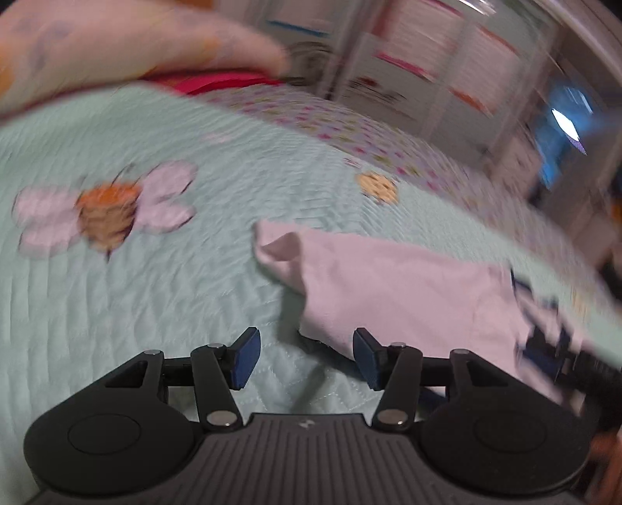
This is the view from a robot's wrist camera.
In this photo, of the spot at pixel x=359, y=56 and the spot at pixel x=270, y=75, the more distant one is the spot at pixel x=359, y=56.
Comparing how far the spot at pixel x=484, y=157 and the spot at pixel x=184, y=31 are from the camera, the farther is the spot at pixel x=484, y=157.
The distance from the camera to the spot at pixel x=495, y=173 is 1833 mm.
